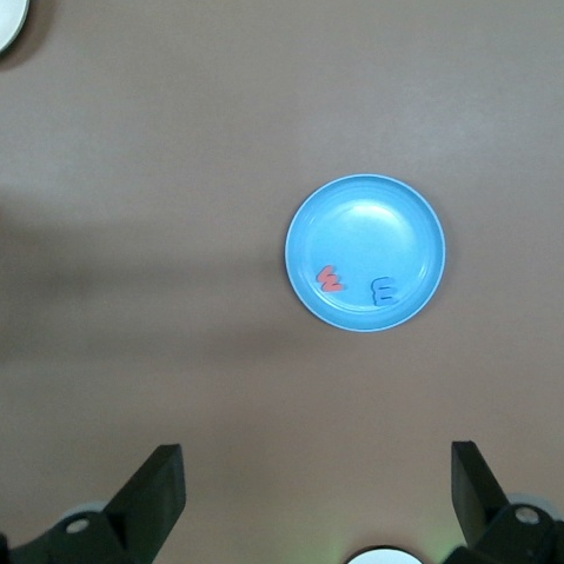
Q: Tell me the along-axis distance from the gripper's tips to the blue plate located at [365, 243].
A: approximately 427 millimetres
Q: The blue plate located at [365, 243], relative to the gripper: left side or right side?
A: right
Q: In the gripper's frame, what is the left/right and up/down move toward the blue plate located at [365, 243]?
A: right by 37 millimetres, up by 62 millimetres
